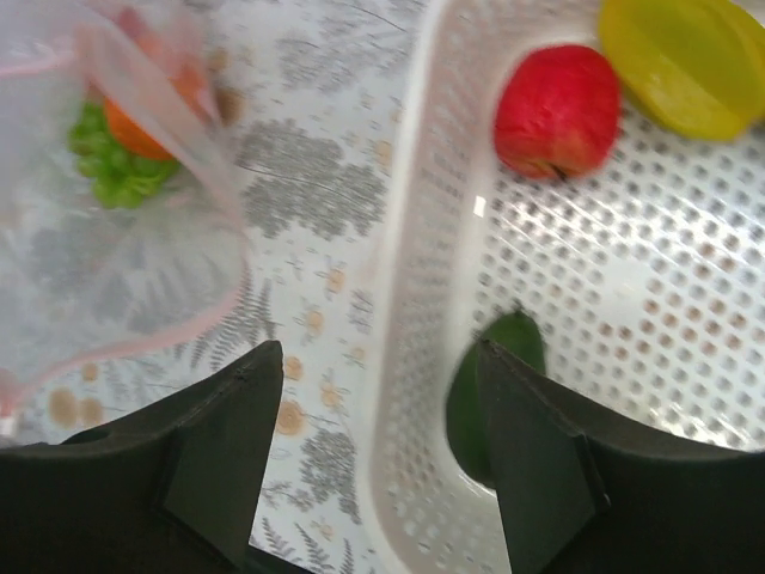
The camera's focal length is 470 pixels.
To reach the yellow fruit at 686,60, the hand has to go right.
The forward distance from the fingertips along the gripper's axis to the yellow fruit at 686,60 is 0.142 m.
